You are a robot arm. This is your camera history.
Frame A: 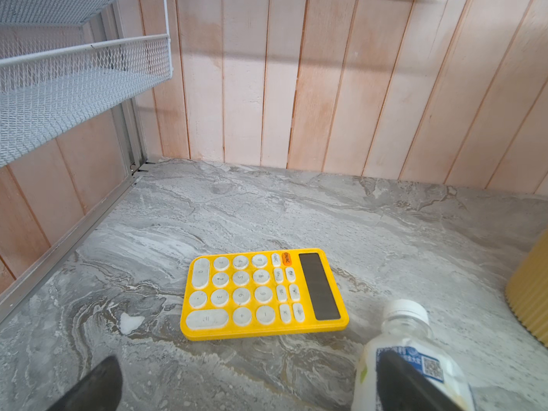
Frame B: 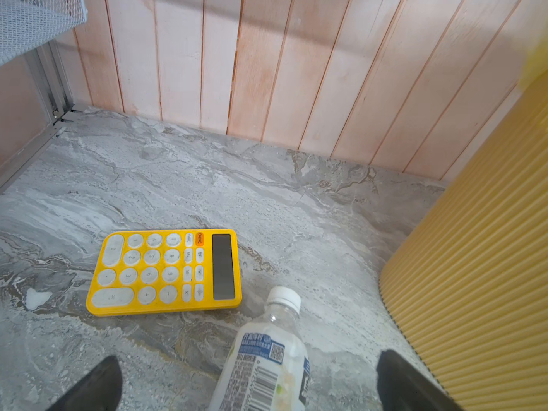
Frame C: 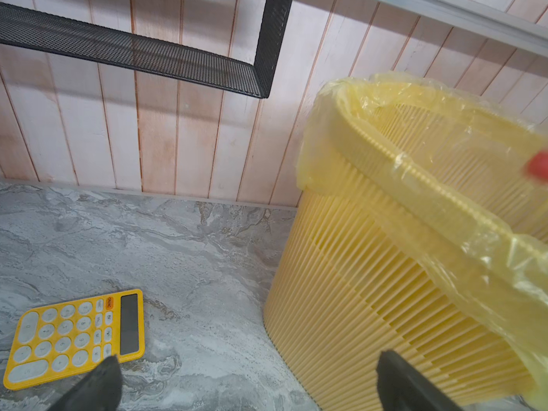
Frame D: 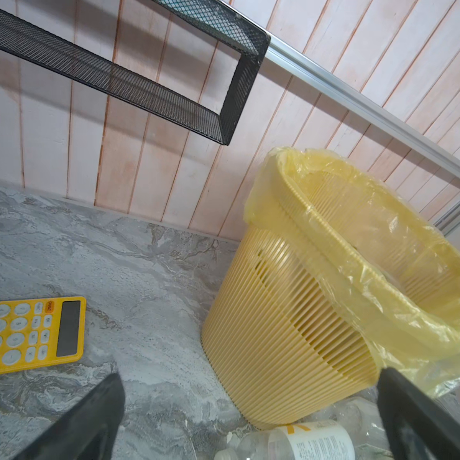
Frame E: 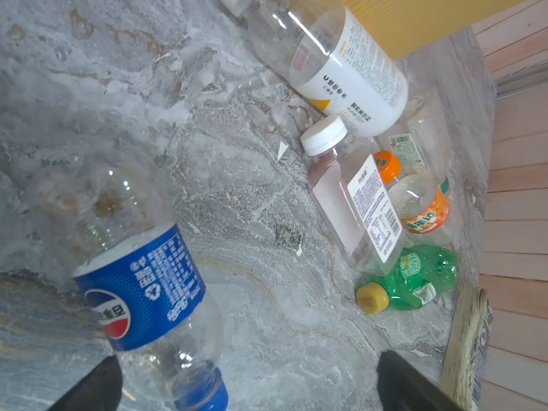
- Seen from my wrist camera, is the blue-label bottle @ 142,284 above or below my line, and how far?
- Moving 7 millimeters up aligns it.
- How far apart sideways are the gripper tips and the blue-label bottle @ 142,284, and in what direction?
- Roughly 50 millimeters left.
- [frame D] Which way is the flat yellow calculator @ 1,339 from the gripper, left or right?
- Left, judging by the image.
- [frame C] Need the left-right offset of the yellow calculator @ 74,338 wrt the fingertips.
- 207 millimeters left to line up with the yellow calculator @ 74,338.
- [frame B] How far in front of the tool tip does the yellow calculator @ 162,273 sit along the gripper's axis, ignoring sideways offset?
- About 139 millimeters, forward only.
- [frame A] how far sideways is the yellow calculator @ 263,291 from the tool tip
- Should be 11 millimeters right.
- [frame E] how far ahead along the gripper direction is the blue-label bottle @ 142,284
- Something like 33 millimeters.
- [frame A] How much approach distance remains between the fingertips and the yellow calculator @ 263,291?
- 116 millimeters.
